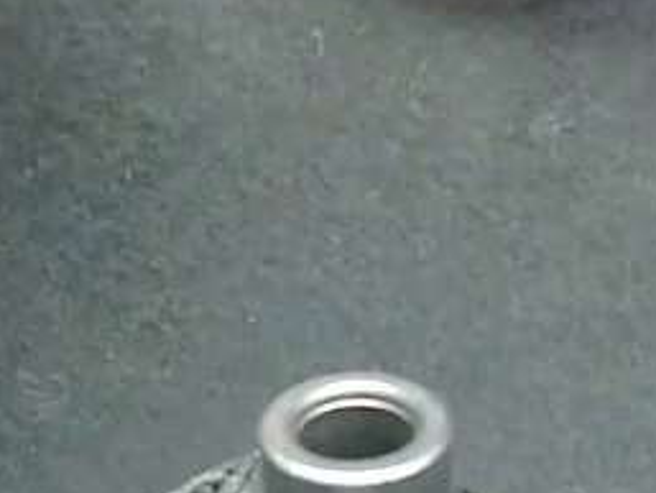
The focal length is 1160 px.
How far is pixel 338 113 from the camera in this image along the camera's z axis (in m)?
0.236

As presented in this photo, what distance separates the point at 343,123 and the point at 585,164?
0.049m

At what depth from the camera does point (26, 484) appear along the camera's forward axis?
0.240 meters

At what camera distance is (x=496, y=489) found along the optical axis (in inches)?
8.66

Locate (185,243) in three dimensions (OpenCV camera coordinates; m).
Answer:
(-0.029, 0.000, 0.240)

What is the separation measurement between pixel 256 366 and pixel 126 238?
39 mm

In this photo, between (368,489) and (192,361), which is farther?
(192,361)

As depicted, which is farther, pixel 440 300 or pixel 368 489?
pixel 440 300

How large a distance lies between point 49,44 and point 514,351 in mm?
117

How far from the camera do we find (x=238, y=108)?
0.241m

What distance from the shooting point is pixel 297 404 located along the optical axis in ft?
0.398

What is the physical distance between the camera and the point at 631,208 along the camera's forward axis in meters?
0.221

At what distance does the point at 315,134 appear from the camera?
0.237m

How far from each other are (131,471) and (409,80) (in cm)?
9.7

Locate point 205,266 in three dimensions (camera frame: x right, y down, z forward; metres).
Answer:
(-0.025, 0.004, 0.238)

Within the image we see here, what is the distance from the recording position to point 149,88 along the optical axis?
0.805 ft

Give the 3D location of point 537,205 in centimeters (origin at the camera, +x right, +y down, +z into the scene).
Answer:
(4.1, -0.8, 22.5)

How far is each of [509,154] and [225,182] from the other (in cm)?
5.8

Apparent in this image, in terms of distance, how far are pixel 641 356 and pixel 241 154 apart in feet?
0.294

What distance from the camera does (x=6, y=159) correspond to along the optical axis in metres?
0.250
